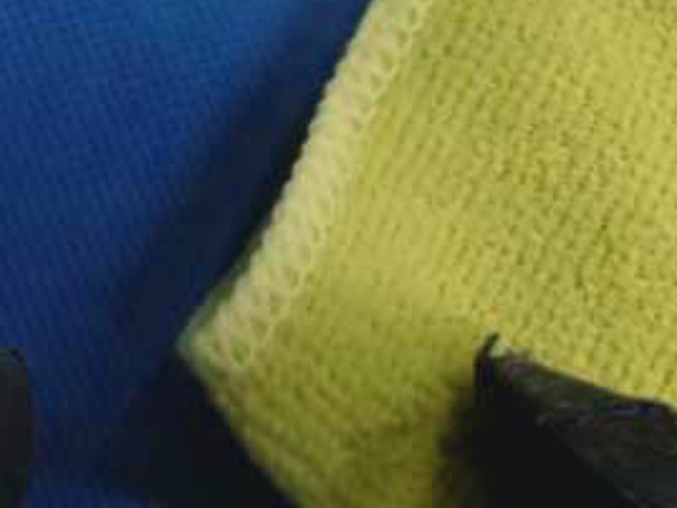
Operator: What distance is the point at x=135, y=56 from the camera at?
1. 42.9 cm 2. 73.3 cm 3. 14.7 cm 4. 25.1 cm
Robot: 3
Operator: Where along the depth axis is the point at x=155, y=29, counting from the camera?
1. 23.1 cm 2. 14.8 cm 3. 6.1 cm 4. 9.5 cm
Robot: 2
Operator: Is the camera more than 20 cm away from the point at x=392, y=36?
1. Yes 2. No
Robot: 2
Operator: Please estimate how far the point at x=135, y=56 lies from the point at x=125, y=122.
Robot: 0.6 cm.
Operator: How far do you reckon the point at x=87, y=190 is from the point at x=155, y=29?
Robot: 1.7 cm.
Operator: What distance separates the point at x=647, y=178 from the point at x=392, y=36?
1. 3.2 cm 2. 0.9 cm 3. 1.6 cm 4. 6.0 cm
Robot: 1
